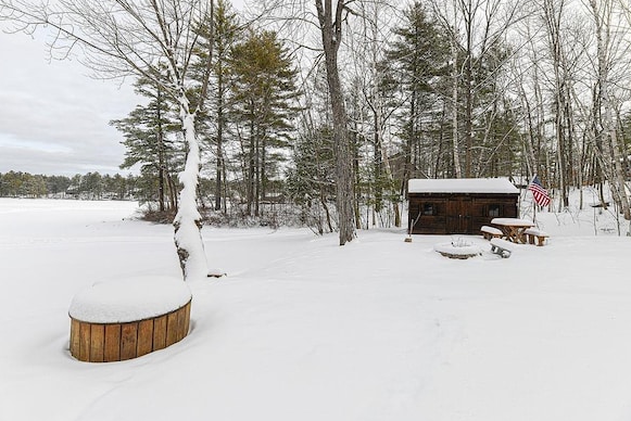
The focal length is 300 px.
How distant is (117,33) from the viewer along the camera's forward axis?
5565 mm

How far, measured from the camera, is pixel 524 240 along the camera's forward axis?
7.97m

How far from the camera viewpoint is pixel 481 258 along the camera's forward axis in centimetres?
580

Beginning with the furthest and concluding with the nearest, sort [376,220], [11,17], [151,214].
[151,214]
[376,220]
[11,17]

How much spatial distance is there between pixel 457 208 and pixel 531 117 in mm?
12571

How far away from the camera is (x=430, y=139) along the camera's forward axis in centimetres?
2129

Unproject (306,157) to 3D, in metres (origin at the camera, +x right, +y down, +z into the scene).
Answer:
(-0.39, -2.30, 12.93)

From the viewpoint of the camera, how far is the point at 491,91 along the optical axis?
15767 millimetres

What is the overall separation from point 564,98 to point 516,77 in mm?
2288

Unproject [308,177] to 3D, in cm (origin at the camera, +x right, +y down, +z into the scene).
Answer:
(-28, -137, 1214)

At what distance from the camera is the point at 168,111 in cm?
1873

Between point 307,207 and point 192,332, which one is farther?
point 307,207

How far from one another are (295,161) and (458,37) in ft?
27.8

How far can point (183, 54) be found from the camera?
6.32 m

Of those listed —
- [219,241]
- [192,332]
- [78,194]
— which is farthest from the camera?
[78,194]

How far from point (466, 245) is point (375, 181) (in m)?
5.85

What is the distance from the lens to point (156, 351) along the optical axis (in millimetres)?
2577

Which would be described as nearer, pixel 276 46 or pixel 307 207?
pixel 307 207

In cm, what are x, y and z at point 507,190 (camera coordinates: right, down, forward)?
(617, -66, 971)

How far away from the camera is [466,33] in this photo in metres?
11.8

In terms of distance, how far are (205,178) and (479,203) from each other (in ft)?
58.4

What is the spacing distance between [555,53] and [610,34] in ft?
8.88

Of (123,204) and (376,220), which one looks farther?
(123,204)
